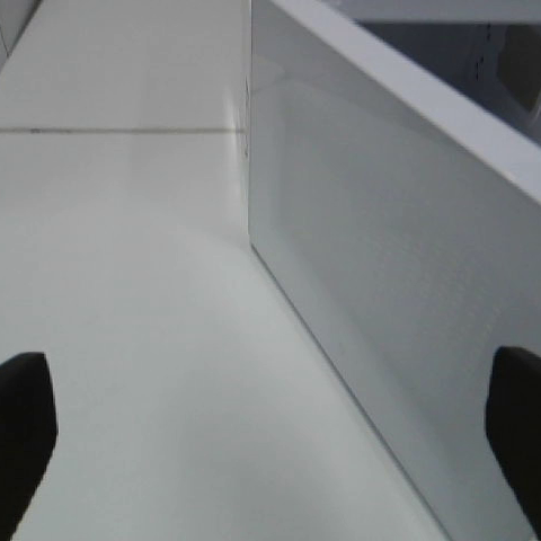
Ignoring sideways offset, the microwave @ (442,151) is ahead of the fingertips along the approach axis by 0.165 meters.
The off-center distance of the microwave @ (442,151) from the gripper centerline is 0.084 meters to the right.
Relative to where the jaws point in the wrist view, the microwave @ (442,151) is 0.020 meters up.
